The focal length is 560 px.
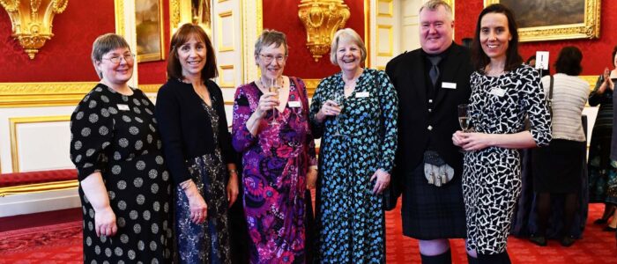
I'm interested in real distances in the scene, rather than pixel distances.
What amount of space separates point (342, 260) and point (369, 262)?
6.0 inches

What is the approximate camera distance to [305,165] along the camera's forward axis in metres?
3.14

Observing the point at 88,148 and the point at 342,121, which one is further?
the point at 342,121

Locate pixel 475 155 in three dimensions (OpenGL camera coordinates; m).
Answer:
(0.79, -0.11, -2.63)

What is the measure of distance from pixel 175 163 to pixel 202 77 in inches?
21.1

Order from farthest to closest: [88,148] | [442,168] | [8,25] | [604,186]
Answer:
[8,25] → [604,186] → [442,168] → [88,148]

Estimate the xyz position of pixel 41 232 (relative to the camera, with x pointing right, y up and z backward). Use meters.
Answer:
(-2.56, -0.97, -5.35)

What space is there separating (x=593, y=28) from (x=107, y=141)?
23.3 ft

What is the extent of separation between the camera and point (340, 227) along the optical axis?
310cm

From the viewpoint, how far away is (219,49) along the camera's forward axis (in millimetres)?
8148

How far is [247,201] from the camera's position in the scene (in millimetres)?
3061

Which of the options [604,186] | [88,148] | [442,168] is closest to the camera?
[88,148]

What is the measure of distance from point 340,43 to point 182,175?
1102 mm

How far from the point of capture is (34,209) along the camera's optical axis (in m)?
6.10

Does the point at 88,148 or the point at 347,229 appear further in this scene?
the point at 347,229

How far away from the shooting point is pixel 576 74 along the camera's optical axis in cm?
473

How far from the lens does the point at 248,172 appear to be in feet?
9.96

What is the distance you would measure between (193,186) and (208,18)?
27.5 ft

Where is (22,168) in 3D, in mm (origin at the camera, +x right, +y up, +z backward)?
(-3306, -423, -6434)

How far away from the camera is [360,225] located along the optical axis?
10.1 ft

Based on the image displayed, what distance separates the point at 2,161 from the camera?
629cm

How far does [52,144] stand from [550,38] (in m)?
6.78

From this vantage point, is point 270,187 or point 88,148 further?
point 270,187
